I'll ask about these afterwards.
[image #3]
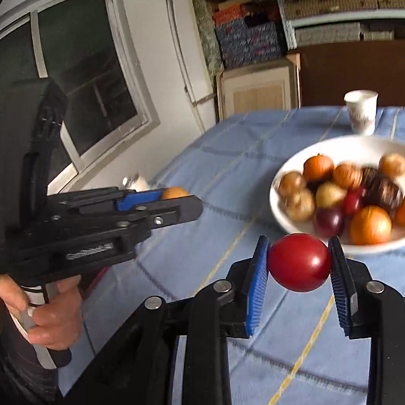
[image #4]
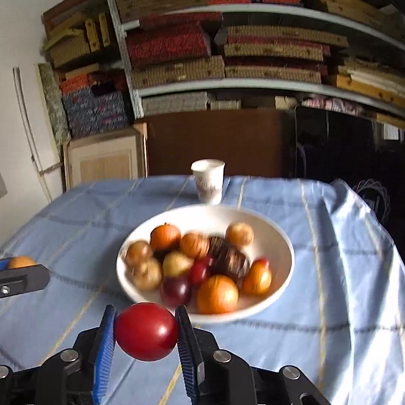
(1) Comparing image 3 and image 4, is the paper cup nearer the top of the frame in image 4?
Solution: No
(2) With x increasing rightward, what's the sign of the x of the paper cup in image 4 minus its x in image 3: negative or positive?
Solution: Negative
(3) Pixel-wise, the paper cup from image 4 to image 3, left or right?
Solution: Right
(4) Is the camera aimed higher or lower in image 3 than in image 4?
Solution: Lower
